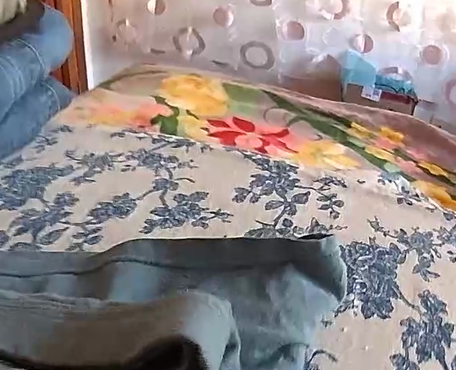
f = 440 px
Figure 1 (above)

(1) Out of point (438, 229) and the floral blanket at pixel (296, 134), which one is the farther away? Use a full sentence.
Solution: Comparing point (438, 229) with the floral blanket at pixel (296, 134), the object at greater depth is the floral blanket at pixel (296, 134).
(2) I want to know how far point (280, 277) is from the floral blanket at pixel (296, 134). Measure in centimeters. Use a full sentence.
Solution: The Euclidean distance from point (280, 277) to the floral blanket at pixel (296, 134) measures 94.9 centimeters.
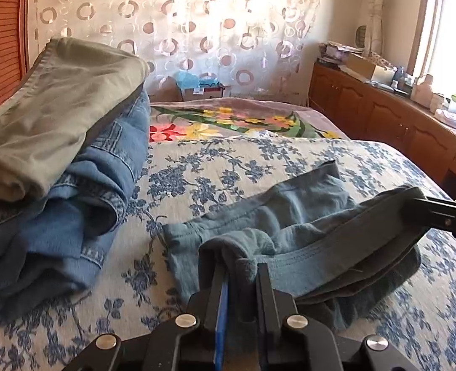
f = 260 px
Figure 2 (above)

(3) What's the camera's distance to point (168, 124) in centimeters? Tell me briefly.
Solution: The range from the camera to point (168, 124) is 116.1 centimeters.
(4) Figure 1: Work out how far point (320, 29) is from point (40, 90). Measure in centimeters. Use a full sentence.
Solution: Taking depth into account, point (320, 29) and point (40, 90) are 172.5 centimeters apart.
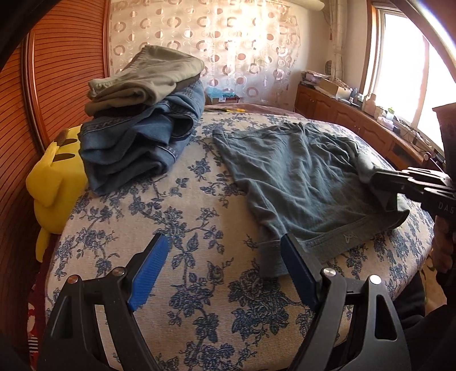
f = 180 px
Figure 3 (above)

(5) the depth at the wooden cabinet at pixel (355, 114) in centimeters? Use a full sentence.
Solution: From the lens, the wooden cabinet at pixel (355, 114) is about 116.0 centimeters away.
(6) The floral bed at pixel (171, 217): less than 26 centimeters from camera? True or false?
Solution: True.
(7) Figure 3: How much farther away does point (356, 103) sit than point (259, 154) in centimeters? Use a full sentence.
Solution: How much farther point (356, 103) is than point (259, 154) from the camera: 106.3 centimeters.
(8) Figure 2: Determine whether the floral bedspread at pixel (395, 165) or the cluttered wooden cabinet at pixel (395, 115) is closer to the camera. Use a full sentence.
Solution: From the camera's viewpoint, the closer of the floral bedspread at pixel (395, 165) and the cluttered wooden cabinet at pixel (395, 115) is the floral bedspread.
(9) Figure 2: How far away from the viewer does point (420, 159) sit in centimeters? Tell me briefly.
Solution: Point (420, 159) is at a depth of 121.8 centimeters.
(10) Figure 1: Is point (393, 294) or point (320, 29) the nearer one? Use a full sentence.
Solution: Looking at point (393, 294) and point (320, 29), what sits nearer the lens is point (393, 294).
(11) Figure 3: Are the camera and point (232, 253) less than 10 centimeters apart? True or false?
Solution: False.
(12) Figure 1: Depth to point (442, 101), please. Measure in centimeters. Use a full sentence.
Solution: Relative to the camera, point (442, 101) sits at a depth of 178.3 centimeters.
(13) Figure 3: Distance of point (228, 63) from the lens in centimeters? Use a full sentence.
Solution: The distance between the camera and point (228, 63) comes out to 162.7 centimeters.
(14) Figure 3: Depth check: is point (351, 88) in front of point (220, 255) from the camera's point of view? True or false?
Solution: False.
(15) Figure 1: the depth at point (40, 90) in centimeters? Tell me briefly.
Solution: Looking through the camera, point (40, 90) is about 33.5 centimeters away.
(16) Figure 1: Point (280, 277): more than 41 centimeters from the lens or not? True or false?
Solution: False.
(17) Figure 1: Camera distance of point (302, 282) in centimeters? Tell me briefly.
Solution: Point (302, 282) lies at roughly 18.5 centimeters from the camera.
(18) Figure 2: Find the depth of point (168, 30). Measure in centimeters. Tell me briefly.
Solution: The z-distance from the camera to point (168, 30) is 166.0 centimeters.
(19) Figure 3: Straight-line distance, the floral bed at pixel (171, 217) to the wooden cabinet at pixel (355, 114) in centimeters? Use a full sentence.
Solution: The distance of the floral bed at pixel (171, 217) from the wooden cabinet at pixel (355, 114) is about 177.2 centimeters.
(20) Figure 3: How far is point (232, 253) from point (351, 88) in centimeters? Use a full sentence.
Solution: The direct distance between point (232, 253) and point (351, 88) works out to 222.6 centimeters.
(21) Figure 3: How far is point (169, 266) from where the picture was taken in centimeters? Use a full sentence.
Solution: The distance between the camera and point (169, 266) comes out to 13.6 centimeters.
